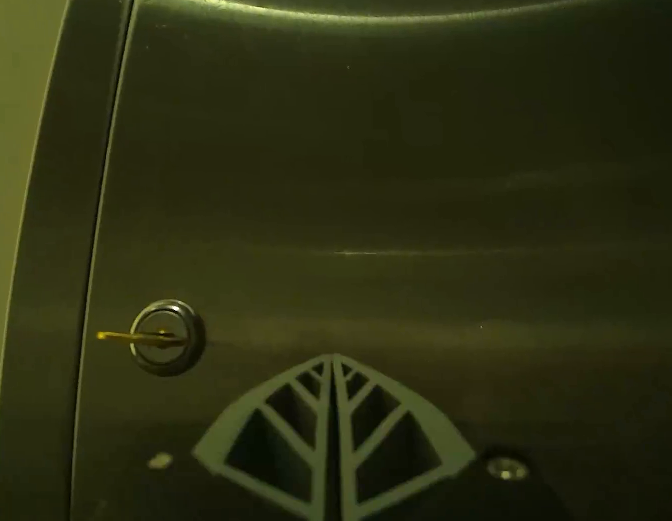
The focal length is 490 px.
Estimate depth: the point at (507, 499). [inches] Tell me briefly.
The z-distance from the camera to the point at (507, 499) is 3.0 in.
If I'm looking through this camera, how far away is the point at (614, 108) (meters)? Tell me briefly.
The camera is separated from the point at (614, 108) by 0.162 m.
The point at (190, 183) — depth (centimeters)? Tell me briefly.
The point at (190, 183) sits 15.1 cm from the camera.
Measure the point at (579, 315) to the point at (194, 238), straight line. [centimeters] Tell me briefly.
Measured in 3D, the distance from the point at (579, 315) to the point at (194, 238) is 12.2 cm.
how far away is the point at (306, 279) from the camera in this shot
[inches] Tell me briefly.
The estimated depth of the point at (306, 279) from the camera is 5.8 in.
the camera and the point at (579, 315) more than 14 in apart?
nope
